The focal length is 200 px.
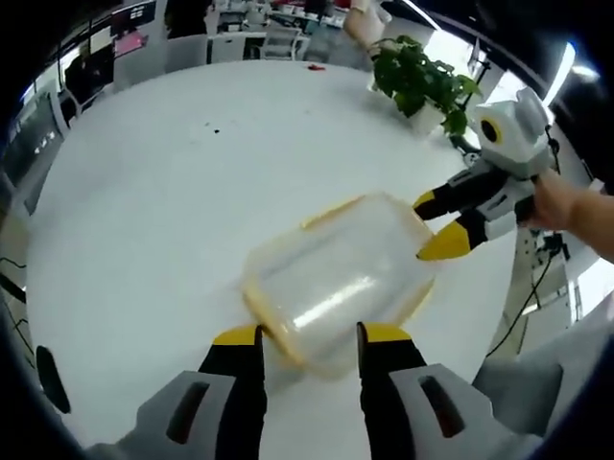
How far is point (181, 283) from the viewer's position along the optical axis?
175 mm

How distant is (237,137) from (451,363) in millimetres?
493

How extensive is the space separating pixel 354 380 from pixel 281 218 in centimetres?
20.6

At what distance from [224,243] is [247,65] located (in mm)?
792

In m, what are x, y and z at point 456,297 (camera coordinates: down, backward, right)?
(0.105, -0.248, 0.226)

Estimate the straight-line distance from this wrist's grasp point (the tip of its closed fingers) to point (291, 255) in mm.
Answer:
98

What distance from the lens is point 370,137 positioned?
0.419 meters

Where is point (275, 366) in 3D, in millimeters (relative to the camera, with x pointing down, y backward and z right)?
(127, -158, -34)

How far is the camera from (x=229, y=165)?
0.273 meters

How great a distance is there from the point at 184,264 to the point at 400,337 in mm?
208

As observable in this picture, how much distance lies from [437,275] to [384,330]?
0.750ft

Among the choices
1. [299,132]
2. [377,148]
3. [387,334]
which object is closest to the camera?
[387,334]

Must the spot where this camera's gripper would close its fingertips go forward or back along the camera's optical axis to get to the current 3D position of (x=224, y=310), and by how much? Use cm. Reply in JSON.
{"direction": "forward", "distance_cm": 5.0}

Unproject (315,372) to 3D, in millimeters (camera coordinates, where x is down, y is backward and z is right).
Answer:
(137, -163, 3)

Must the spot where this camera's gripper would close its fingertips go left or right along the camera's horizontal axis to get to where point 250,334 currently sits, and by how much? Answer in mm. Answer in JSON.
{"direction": "left", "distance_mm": 29}

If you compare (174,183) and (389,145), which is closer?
(174,183)

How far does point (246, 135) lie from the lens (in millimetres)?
319

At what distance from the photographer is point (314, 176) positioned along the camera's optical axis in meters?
0.299

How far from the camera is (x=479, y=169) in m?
0.160

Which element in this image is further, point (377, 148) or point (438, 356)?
point (377, 148)

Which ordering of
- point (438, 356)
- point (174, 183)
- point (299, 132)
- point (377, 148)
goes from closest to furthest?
1. point (438, 356)
2. point (174, 183)
3. point (299, 132)
4. point (377, 148)

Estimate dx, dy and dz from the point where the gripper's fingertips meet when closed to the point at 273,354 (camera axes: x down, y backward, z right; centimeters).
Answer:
(6.6, -4.0, -3.3)

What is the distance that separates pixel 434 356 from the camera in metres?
0.192

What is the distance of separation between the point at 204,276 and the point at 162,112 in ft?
1.399

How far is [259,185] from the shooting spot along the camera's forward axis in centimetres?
26.6

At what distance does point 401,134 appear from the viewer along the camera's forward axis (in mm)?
486

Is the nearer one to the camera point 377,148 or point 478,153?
point 377,148
